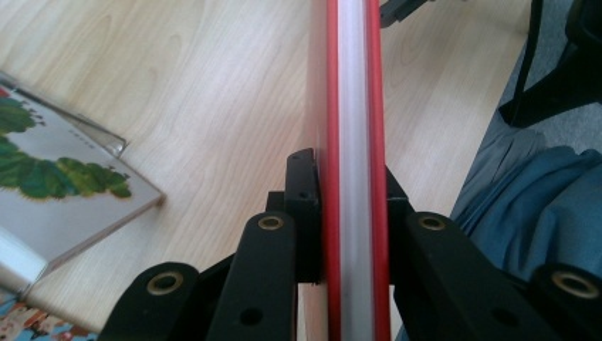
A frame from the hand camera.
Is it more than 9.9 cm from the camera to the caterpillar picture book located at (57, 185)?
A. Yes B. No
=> A
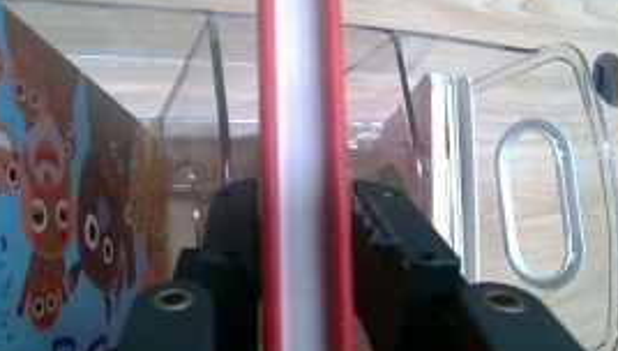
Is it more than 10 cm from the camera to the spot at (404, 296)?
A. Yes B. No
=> B
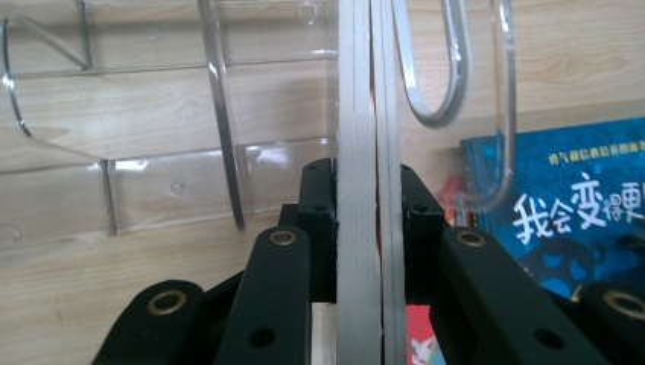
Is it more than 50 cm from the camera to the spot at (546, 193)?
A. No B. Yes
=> A
